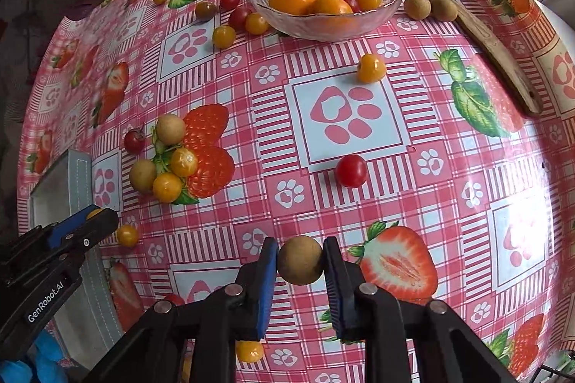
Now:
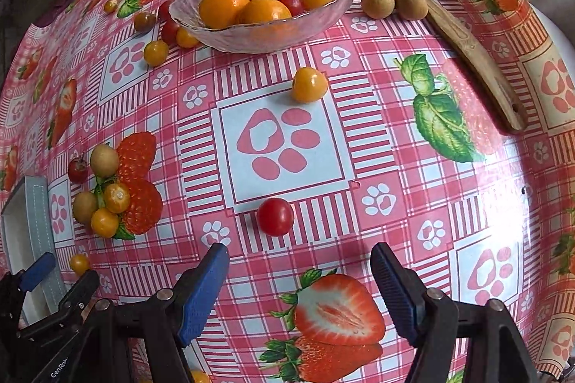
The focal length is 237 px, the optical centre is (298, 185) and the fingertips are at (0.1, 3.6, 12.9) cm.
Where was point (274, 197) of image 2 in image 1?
[350, 156]
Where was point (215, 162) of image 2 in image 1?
[290, 128]
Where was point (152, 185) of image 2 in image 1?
[223, 151]
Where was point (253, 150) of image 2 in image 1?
[325, 119]
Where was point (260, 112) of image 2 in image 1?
[329, 88]
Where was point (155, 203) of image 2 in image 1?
[226, 166]
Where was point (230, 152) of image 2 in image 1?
[305, 120]
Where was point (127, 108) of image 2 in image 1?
[193, 84]
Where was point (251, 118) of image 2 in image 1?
[322, 94]
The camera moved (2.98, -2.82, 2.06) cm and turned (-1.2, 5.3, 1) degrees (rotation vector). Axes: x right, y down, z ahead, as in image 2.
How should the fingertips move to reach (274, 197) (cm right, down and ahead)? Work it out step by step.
Same point in image 1: (350, 156)
Lens distortion: small
With the camera's turn undone = (350, 156) rotated by (1.2, -5.3, -1) degrees = (327, 151)
Shift in x = 327 - 274 = 53 px
Pixels from centre = 327 - 298 = 29 px
Depth = (focal length * move right - pixels from centre * move ahead) / shift = (237 * 2.98 - 29 * 2.06) / 53 = (706.26 - 59.74) / 53 = 646.52 / 53 = 12.2 cm
Right of the camera = (x - centre x) * depth / focal length = (274 - 298) * 12.2 / 237 = -1.2 cm
Down from the camera = (y - centre y) * depth / focal length = (197 - 185) * 12.2 / 237 = 0.6 cm
From the fingertips = (right, down, depth) - fingertips = (-1.2, 0.6, 12.2) - (0.1, 3.6, 12.9) = (-1.3, -3.0, -0.7) cm
Between the fingers? no
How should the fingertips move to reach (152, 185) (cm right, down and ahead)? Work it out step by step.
Same point in image 1: (223, 151)
Lens distortion: too large to triangulate
Depth ≈ 14.1 cm
Right of the camera ≈ -10.1 cm
Down from the camera ≈ 0.0 cm
From the fingertips = (right, down, depth) - fingertips = (-10.1, 0.0, 14.1) - (0.1, 3.6, 12.9) = (-10.2, -3.6, 1.2) cm
Between the fingers? no
